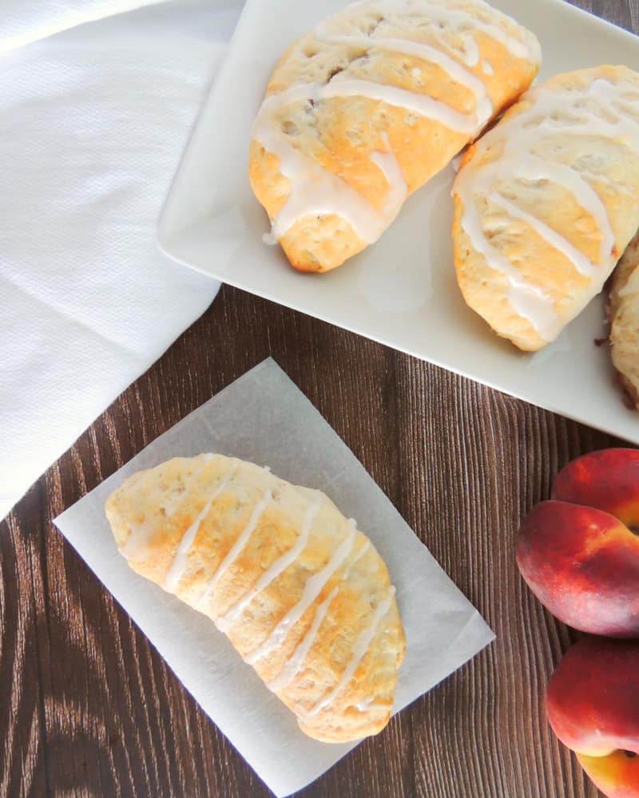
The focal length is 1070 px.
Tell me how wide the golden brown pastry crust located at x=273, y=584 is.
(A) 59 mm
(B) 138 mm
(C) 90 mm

(A)

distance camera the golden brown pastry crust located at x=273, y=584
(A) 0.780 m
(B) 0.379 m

(B)

